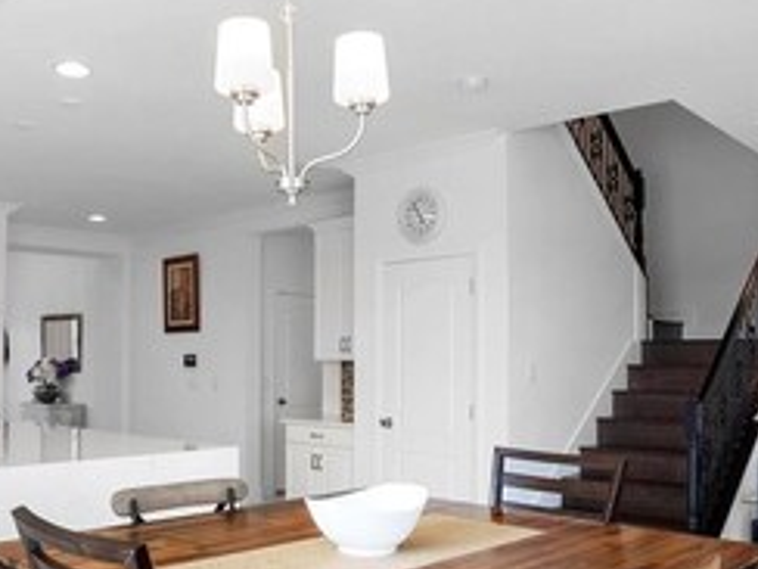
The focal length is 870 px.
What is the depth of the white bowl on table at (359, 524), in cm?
207.7
